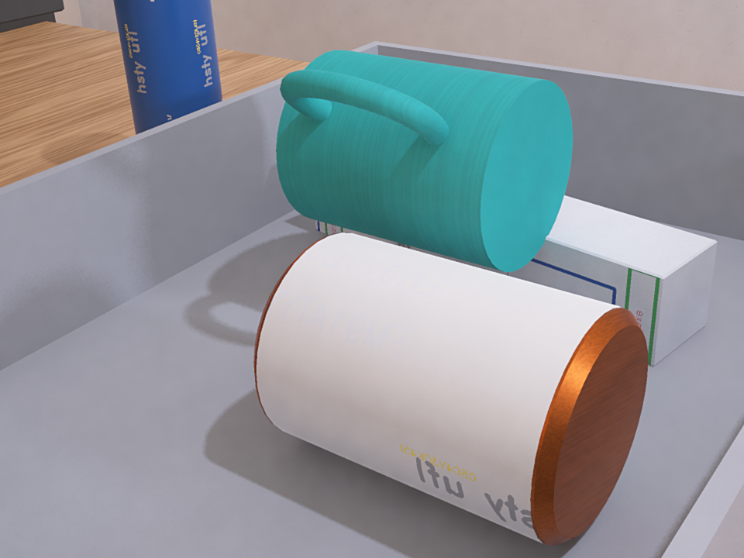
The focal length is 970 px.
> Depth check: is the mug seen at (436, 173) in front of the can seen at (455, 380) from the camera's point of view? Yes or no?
No.
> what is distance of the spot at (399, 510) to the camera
Roughly 0.315 m.
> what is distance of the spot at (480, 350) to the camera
Roughly 0.274 m.
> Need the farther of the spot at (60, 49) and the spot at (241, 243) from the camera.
The spot at (60, 49).
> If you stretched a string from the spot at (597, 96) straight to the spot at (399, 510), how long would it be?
Roughly 0.266 m.
